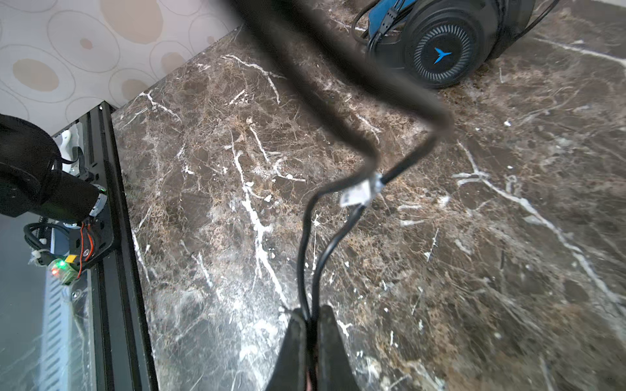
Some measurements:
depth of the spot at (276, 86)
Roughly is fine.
0.39 m
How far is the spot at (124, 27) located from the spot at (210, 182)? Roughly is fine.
0.43 m
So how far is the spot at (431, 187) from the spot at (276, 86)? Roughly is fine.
0.30 m
